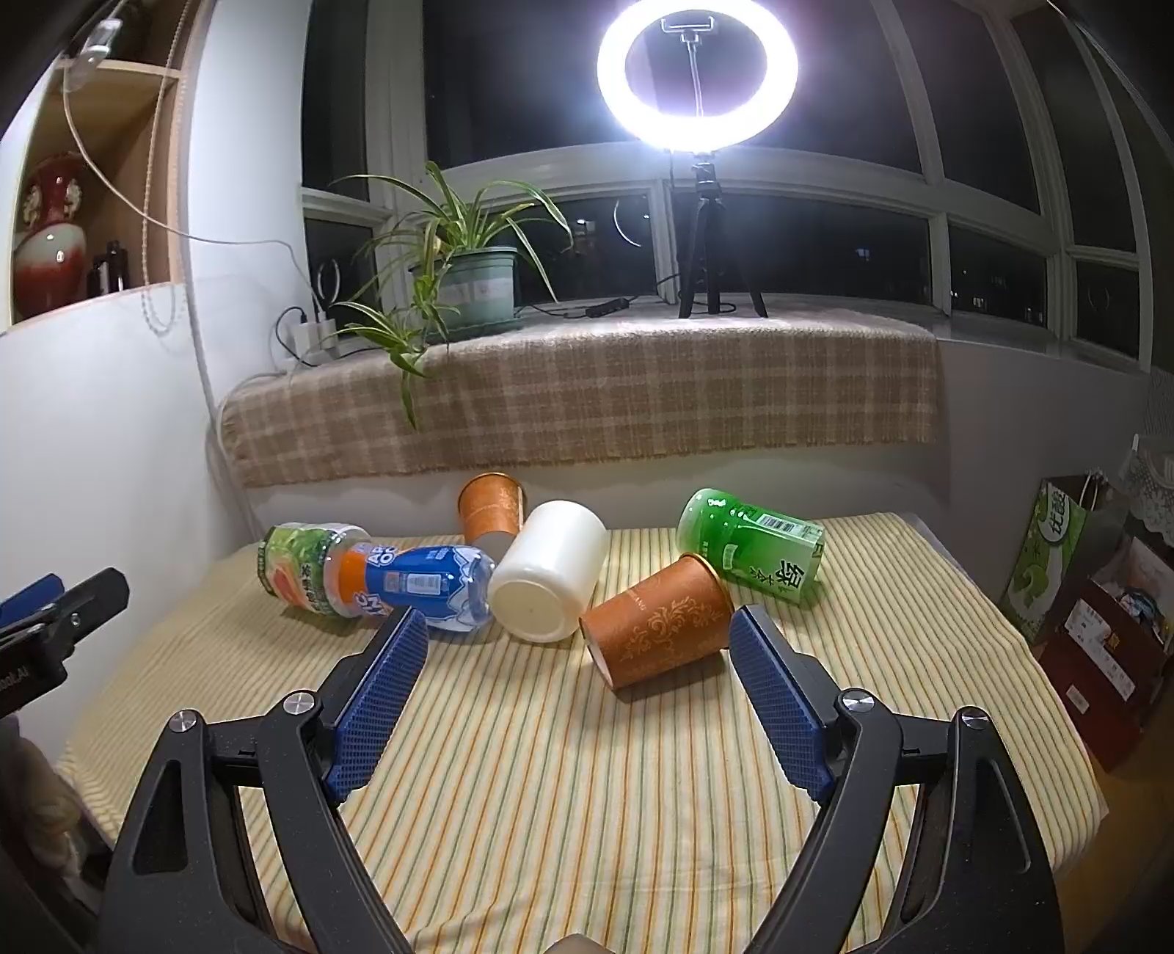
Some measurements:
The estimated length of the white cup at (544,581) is 11.4cm.
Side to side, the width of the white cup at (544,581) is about 6.7cm.
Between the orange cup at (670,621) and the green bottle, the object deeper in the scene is the green bottle.
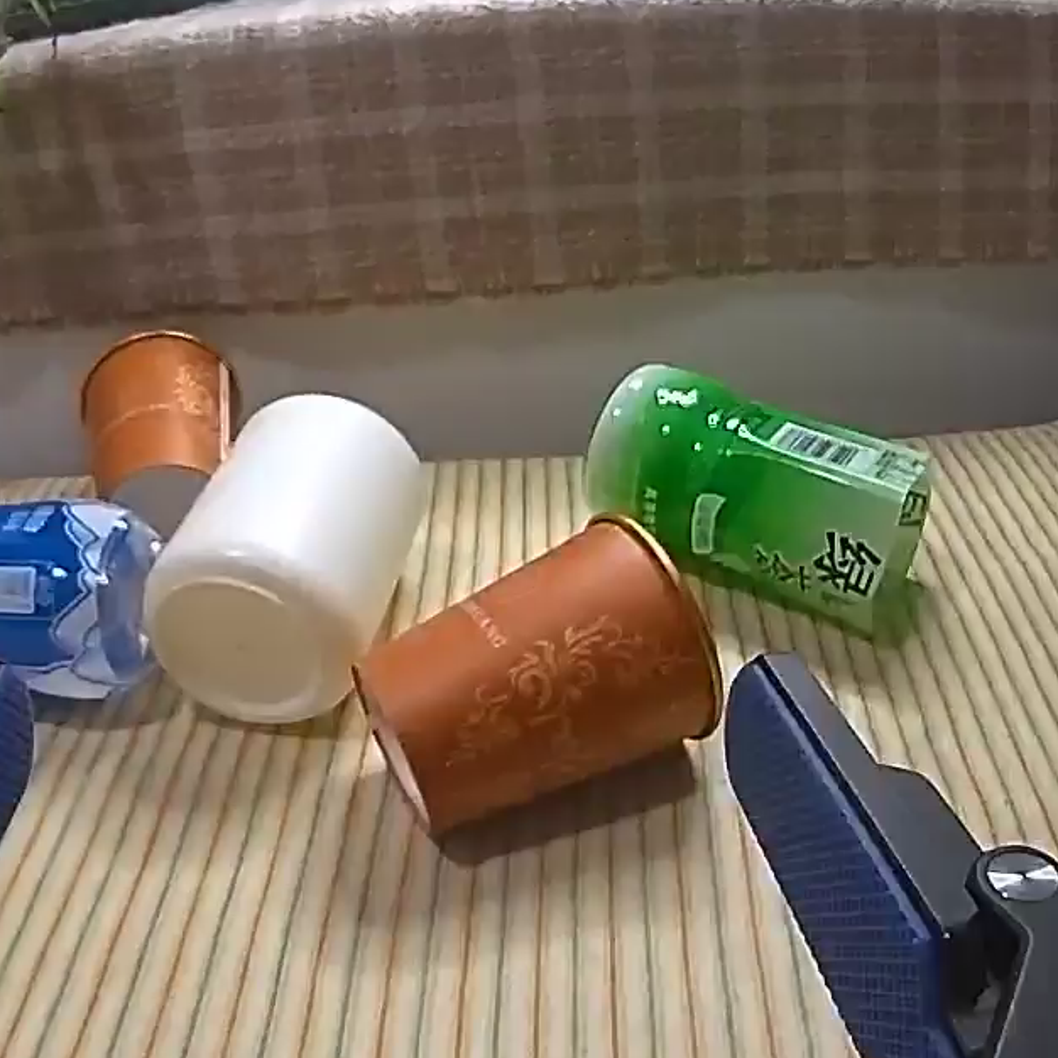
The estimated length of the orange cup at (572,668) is 9.0cm.
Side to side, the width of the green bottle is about 6.3cm.
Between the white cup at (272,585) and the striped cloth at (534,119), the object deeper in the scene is the striped cloth.
